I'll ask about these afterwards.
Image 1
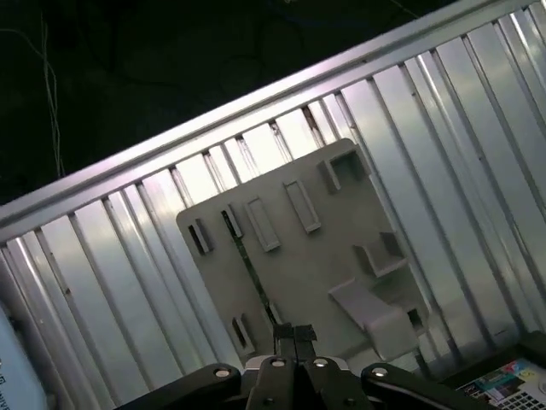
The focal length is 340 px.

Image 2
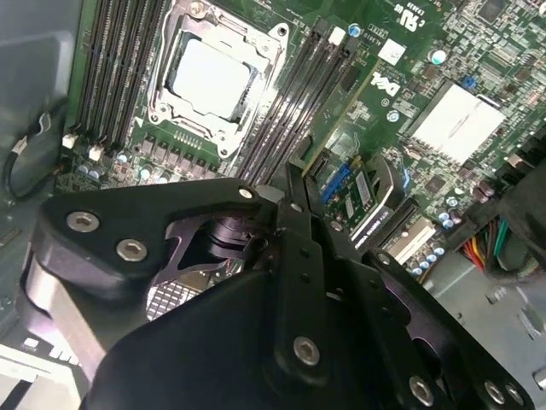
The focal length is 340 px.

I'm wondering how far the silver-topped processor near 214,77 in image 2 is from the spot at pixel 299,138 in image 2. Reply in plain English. It comes to 0.072 m.
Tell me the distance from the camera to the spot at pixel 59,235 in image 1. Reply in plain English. The camera is 0.362 m from the spot at pixel 59,235 in image 1.
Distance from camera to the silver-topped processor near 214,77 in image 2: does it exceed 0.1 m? yes
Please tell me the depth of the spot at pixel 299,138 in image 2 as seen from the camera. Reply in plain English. It's 0.244 m away.
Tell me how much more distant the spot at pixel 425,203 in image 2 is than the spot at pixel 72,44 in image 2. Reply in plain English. Around 0.046 m, I think.
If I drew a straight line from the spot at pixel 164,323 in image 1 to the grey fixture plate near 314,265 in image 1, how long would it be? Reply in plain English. Roughly 0.175 m in a straight line.
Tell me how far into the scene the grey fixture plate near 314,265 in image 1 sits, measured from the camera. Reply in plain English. It's 0.359 m away.
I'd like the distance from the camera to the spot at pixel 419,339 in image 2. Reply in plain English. Estimated at 0.101 m.
